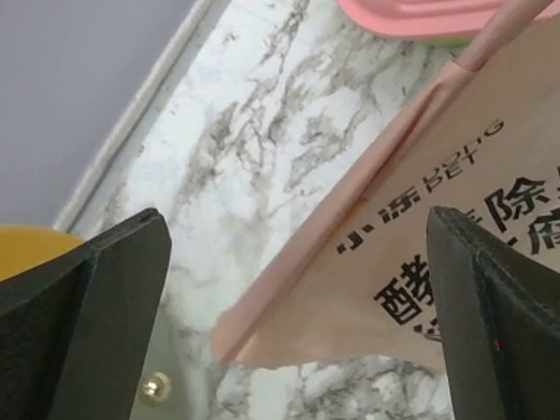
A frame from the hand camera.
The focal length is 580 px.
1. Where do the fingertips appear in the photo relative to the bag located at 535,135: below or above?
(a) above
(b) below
b
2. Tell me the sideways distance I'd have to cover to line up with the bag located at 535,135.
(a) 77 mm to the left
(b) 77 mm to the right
b
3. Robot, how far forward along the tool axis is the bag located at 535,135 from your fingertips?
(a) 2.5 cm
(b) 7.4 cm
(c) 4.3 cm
c
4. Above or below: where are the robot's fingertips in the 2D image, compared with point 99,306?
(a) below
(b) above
b
